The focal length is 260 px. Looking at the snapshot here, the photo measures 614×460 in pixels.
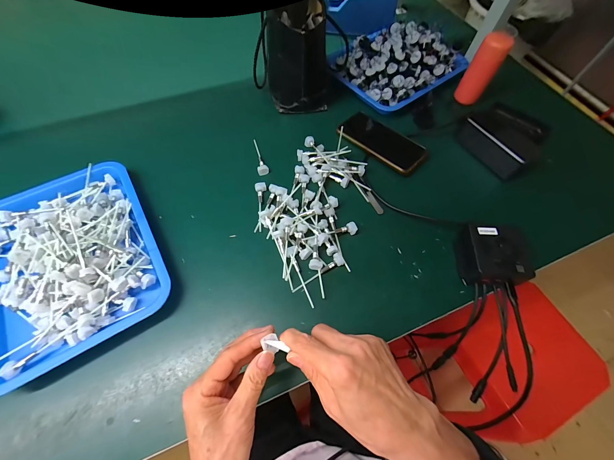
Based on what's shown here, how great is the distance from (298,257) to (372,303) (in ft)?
0.40

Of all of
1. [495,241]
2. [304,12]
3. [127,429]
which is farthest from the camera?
[304,12]

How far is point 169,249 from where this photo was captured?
39.7cm

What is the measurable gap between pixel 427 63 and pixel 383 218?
1.202 ft

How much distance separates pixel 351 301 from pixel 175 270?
0.26 meters

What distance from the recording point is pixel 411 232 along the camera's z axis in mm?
421

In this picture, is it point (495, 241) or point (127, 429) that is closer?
point (127, 429)

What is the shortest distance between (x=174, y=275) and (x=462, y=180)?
53.3 centimetres

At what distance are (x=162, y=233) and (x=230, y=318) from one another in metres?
0.17

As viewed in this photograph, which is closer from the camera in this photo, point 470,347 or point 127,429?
point 127,429

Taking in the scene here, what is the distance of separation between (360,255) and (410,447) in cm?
23.5

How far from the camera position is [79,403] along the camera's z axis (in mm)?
309

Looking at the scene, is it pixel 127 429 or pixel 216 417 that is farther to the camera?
pixel 127 429

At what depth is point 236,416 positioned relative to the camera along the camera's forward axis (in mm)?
221

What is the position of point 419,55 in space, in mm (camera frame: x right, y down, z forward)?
(222, -345, 520)

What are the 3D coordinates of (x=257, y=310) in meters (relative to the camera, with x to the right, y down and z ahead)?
(-0.067, 0.110, 0.358)

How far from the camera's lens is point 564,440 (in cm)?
100.9

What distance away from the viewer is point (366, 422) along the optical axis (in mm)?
202

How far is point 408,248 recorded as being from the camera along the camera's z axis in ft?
1.34

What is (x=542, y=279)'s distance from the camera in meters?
1.34

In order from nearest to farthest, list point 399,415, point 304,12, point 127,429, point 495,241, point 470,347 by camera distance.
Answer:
point 399,415 < point 127,429 < point 495,241 < point 304,12 < point 470,347

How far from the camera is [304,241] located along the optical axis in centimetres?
39.9

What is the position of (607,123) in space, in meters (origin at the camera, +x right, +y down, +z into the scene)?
(1.627, -0.577, 1.425)
